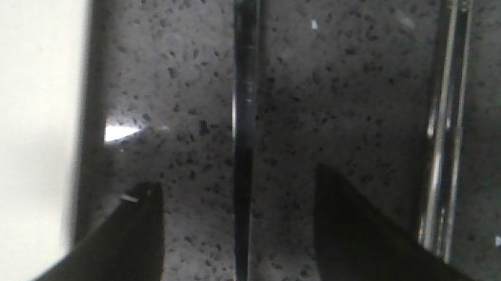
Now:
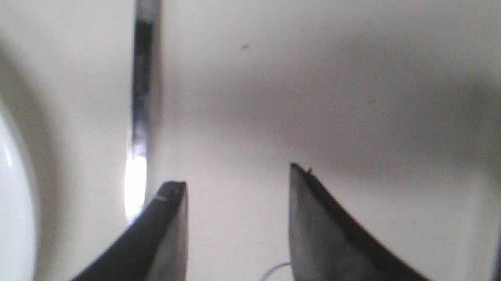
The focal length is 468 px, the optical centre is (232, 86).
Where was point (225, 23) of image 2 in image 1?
out of view
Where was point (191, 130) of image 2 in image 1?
out of view
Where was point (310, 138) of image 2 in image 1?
out of view
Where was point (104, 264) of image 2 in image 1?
on the gripper
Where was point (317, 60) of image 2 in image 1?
out of view
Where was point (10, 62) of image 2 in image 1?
out of view
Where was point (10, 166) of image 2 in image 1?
out of view
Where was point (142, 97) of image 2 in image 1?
out of view
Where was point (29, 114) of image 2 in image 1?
out of view
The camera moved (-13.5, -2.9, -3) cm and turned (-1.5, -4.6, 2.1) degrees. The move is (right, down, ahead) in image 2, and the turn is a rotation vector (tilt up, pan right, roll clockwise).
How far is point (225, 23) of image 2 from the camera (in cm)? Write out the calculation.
In image 1: out of view, so can't triangulate
Estimated depth ≈ 18.0 cm
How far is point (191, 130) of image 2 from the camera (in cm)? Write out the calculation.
In image 1: out of view, so can't triangulate
Estimated depth ≈ 18.7 cm
